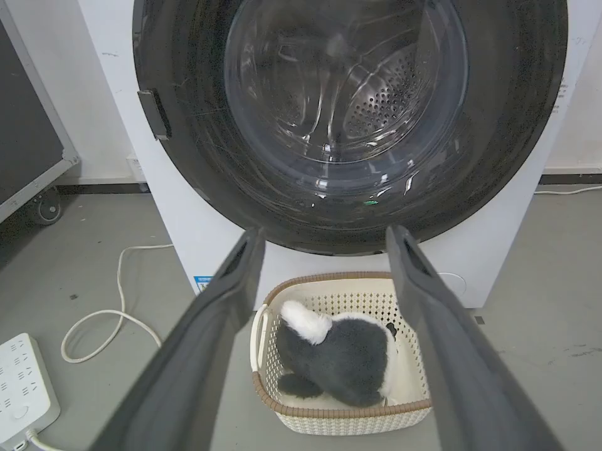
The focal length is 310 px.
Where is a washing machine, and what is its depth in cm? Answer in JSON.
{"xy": [334, 119], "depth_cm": 45.0}
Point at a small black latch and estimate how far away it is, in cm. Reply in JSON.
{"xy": [148, 96], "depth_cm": 34.6}
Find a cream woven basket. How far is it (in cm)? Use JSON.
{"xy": [334, 293], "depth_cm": 58.1}
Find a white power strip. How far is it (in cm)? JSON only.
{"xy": [19, 393], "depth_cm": 53.3}
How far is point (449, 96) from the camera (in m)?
0.405
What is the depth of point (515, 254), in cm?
80.7
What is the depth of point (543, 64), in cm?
32.3
